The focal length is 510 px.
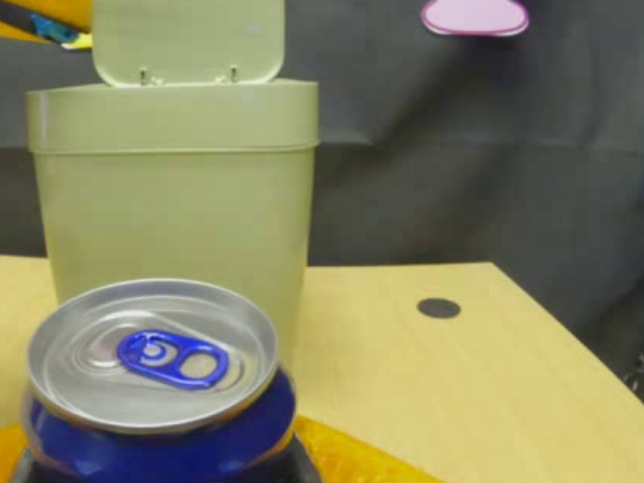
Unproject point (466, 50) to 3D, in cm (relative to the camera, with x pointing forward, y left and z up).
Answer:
(65.9, -23.1, 30.2)

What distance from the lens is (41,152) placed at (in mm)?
275

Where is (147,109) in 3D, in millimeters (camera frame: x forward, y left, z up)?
(271, 101, 90)

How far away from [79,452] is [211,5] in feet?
1.50

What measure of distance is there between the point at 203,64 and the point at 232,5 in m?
0.07

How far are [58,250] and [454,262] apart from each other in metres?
0.62

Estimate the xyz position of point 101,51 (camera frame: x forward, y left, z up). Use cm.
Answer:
(41.6, 20.7, 21.2)

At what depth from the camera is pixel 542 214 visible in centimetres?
74.9

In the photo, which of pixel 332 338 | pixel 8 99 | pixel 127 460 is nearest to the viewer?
pixel 127 460

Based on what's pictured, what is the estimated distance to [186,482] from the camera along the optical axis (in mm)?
84

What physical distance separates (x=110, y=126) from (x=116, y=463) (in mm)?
247

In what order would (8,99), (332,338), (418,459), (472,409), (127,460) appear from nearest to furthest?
(127,460) < (418,459) < (472,409) < (332,338) < (8,99)

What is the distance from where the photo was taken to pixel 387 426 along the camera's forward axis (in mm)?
392

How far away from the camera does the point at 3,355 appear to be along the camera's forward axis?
421 mm

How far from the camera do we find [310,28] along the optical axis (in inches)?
25.96

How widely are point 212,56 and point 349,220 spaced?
0.38 metres

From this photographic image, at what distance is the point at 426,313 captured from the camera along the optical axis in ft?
1.97

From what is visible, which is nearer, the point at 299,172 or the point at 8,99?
the point at 299,172

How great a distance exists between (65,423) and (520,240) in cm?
78.2

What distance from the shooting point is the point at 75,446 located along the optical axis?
8.2 centimetres

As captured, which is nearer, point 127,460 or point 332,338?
point 127,460

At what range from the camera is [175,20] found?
0.42m
